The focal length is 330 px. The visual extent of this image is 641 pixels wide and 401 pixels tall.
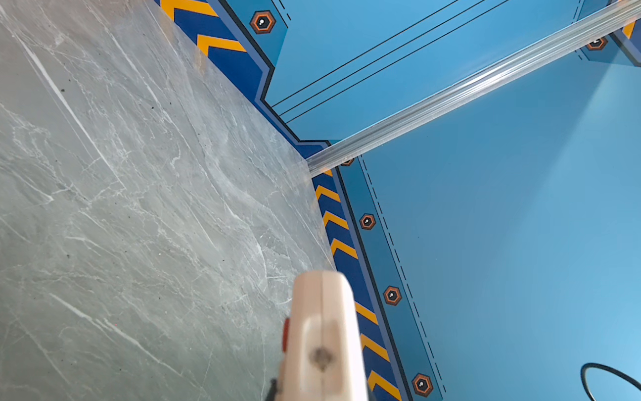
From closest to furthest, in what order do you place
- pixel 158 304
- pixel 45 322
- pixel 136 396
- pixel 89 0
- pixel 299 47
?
1. pixel 45 322
2. pixel 136 396
3. pixel 158 304
4. pixel 89 0
5. pixel 299 47

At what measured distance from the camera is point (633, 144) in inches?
28.97

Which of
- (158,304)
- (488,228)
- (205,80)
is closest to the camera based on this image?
(158,304)

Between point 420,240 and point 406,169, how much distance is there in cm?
19.1

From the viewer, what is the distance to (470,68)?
86.3 centimetres

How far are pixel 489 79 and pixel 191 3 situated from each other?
734 mm

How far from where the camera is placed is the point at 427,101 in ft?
3.011

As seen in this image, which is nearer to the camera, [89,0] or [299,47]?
[89,0]

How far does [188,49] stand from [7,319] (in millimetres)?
455

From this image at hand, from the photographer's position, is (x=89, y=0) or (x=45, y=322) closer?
(x=45, y=322)

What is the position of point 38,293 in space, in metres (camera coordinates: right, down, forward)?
(-0.181, 0.056, 0.212)

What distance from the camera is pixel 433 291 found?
0.809 m

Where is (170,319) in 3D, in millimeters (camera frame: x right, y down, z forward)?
(-137, 101, 300)

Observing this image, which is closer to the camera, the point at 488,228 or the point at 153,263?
the point at 153,263

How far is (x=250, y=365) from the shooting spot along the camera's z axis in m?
0.380

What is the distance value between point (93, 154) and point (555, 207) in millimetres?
872

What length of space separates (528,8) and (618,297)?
60.3 centimetres

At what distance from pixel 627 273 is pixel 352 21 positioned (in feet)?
2.392

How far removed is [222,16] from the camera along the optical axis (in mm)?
575

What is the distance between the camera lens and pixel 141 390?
25.0cm

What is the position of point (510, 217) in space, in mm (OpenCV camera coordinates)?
(450, 38, 789)

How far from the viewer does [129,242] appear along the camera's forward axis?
290 mm

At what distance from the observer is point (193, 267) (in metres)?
0.357
